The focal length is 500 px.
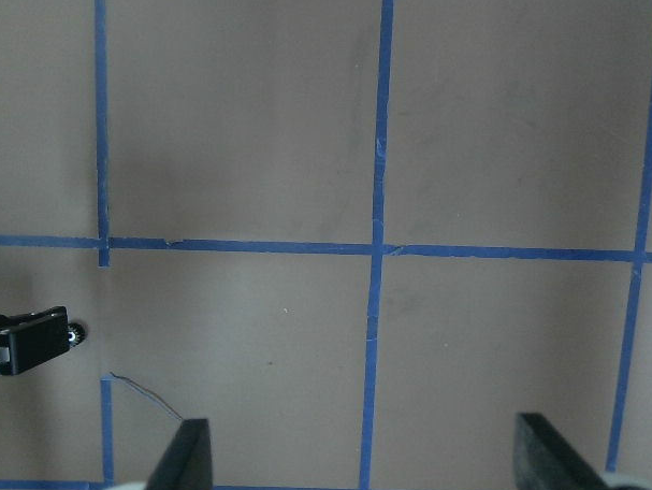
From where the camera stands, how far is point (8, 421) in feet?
1.54

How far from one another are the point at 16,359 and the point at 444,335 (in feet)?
1.13

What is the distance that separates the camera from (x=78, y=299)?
454 mm

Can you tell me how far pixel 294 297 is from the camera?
0.46 m

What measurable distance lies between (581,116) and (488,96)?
8.5 cm

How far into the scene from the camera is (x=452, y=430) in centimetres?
47.6

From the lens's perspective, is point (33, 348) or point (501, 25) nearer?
point (33, 348)

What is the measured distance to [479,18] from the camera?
0.43 m

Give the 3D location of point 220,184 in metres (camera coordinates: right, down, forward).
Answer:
(-0.093, -0.054, 0.442)

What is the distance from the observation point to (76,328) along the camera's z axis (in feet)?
1.50

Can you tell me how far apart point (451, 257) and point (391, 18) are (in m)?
0.21

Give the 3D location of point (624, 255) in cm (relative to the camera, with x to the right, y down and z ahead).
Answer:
(27.1, 0.9, 45.5)

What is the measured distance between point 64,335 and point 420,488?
0.35 meters

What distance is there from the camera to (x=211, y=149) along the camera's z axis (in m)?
0.44

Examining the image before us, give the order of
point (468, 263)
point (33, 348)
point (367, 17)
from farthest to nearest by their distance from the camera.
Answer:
1. point (468, 263)
2. point (367, 17)
3. point (33, 348)

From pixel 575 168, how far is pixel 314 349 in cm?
28.5

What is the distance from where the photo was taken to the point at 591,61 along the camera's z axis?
432 millimetres

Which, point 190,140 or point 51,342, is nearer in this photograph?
point 51,342

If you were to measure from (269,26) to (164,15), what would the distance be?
0.291ft

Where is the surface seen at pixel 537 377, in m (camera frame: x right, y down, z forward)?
(0.199, 0.125, 0.470)

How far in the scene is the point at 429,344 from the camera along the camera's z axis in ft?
1.52

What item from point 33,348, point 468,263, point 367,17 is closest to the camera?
point 33,348

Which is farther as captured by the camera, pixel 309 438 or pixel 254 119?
pixel 309 438
